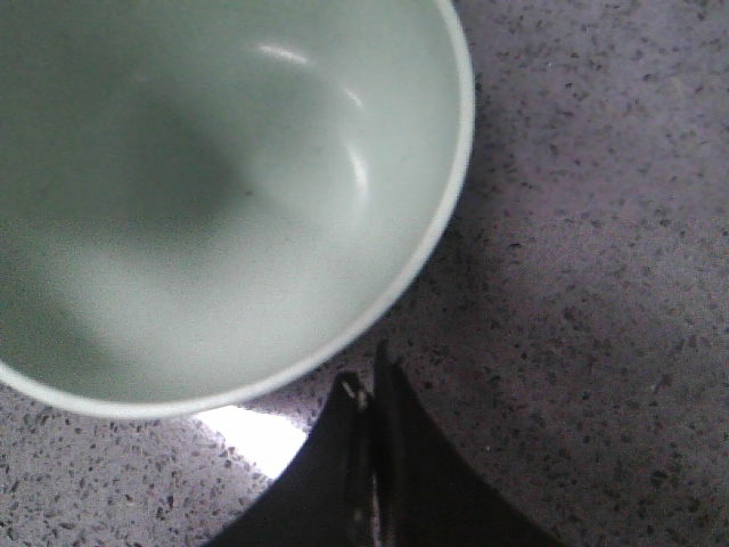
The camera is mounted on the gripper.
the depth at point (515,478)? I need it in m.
I'd estimate 0.15 m.
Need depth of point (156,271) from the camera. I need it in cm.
Depth: 16 cm.
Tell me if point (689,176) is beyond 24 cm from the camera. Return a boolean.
false
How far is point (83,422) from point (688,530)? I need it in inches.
Roughly 7 in.
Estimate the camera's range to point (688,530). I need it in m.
The camera is 0.14 m from point (688,530).
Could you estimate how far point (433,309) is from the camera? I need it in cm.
I'd say 16 cm.
